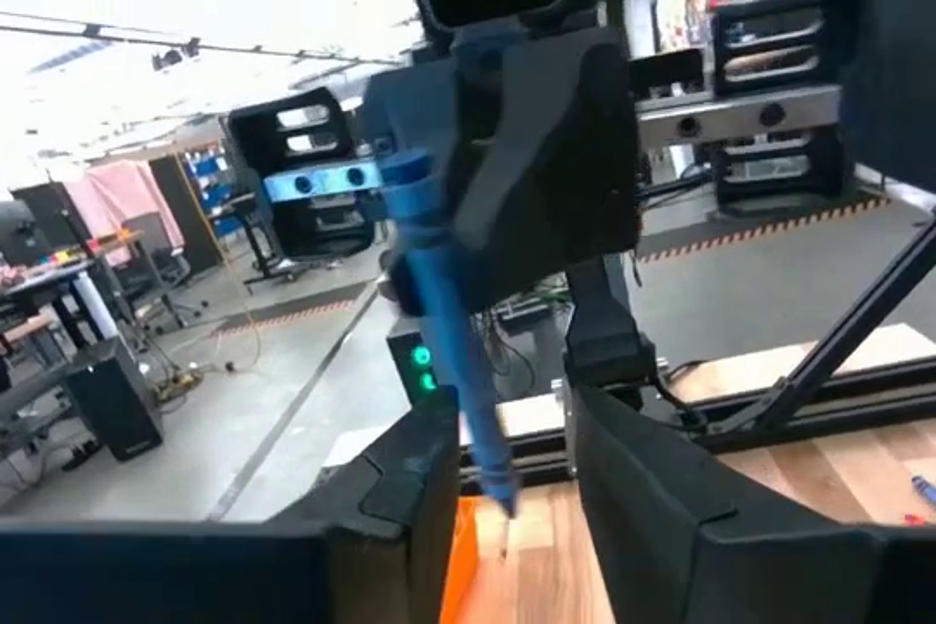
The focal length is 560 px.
<question>Please report the distance between the lens and the blue crayon near x=442, y=321.
A) 10.3cm
B) 14.9cm</question>
<answer>A) 10.3cm</answer>
<question>From the wrist camera view, is the blue crayon near x=442, y=321 on the gripper's left side?
A) No
B) Yes</question>
<answer>B) Yes</answer>
<question>Vertical offset of the blue crayon near x=442, y=321 w.r.t. gripper axis, tool frame.</question>
<answer>Up 1.9cm.</answer>
